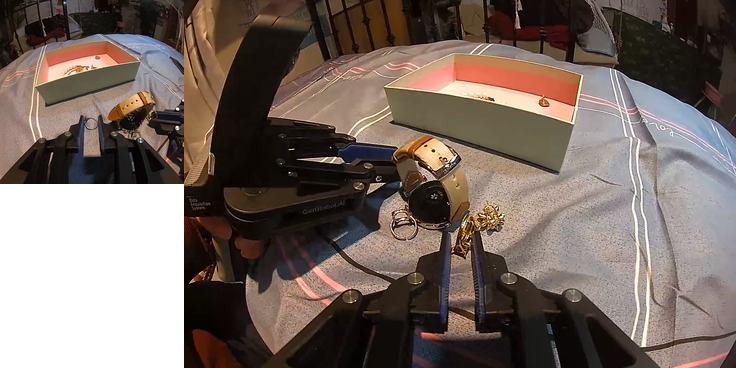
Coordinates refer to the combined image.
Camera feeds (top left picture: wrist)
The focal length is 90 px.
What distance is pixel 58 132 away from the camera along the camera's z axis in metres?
0.11

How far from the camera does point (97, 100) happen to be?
5.81 inches

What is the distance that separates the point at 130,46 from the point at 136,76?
0.702 ft

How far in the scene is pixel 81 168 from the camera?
0.07 metres

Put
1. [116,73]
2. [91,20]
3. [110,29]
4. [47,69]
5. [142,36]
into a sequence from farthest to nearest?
[110,29]
[91,20]
[142,36]
[47,69]
[116,73]

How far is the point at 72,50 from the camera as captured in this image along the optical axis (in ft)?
0.74

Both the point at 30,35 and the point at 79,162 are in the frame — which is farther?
the point at 30,35

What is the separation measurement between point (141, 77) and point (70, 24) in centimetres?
156.6

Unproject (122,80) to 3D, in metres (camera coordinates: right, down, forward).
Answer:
(0.061, -0.023, 0.169)

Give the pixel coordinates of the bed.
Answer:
(14,113)

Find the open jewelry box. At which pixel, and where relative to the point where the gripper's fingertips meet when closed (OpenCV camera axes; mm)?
[88, 83], offset (-4, -54, 16)

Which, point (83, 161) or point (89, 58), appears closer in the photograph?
point (83, 161)

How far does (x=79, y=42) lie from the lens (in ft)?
1.15

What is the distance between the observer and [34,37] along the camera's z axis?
2.803 ft

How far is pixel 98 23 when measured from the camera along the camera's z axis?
1.93 m

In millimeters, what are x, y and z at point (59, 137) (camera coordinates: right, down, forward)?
(-31, 42, 69)

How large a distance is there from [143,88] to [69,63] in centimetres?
20.3

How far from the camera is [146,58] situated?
24.8cm

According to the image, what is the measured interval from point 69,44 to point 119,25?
2.75 meters
